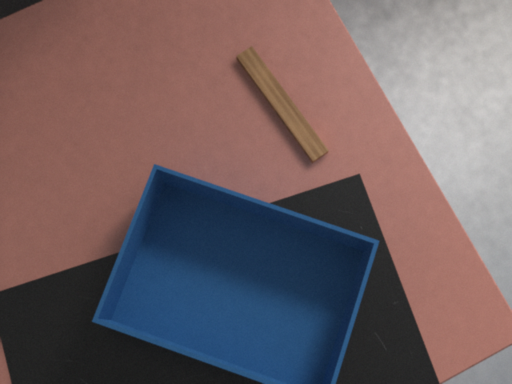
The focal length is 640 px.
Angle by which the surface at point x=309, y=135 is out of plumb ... 90°
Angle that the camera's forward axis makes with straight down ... 13°
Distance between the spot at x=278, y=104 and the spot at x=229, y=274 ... 20.8 centimetres
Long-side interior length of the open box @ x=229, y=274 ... 24.1 centimetres
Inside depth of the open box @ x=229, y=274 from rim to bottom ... 6.5 centimetres
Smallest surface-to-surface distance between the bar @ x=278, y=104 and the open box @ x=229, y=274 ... 7.6 centimetres
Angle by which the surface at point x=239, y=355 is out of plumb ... 90°
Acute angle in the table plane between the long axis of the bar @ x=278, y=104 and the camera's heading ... 37°
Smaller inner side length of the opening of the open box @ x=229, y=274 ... 16.5 centimetres
